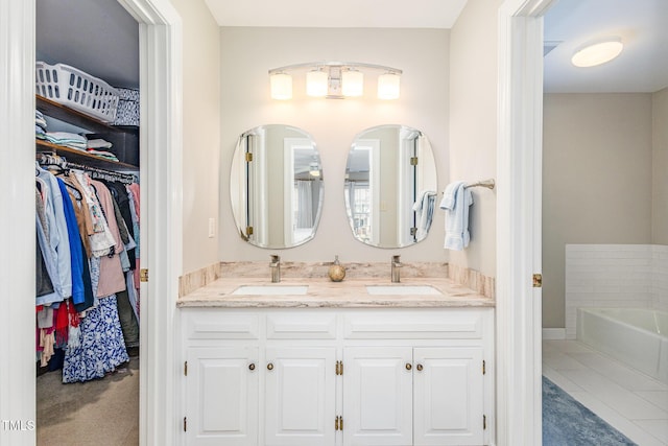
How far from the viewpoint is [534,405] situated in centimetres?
172

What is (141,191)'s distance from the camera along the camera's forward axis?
1815 millimetres

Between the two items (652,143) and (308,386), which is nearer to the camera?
(308,386)

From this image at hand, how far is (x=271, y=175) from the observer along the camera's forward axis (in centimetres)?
260

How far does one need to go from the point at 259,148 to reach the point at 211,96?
42 cm

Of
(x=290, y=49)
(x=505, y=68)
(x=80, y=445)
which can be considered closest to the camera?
(x=505, y=68)

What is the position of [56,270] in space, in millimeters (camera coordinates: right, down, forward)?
(-1424, 241, 2049)

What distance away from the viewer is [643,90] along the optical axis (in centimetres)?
361

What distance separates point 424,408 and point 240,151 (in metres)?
1.82

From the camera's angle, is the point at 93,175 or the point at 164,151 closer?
the point at 164,151

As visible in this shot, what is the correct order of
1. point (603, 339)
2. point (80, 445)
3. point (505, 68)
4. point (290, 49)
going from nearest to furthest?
point (505, 68) < point (80, 445) < point (290, 49) < point (603, 339)

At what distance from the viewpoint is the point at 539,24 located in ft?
5.57

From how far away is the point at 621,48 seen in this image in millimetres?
2691

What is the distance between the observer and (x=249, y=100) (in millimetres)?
2564

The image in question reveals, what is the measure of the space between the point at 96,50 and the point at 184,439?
2.39 m

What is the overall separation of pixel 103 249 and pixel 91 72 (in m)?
1.39

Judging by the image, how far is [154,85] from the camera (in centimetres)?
179

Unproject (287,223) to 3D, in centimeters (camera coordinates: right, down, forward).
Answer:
(-30, 0, 259)

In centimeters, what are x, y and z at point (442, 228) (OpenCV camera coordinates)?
(71, 3, 261)

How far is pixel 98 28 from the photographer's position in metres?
2.27

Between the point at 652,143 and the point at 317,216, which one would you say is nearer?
the point at 317,216

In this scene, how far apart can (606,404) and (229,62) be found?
3.17 meters

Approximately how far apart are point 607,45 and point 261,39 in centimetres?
228
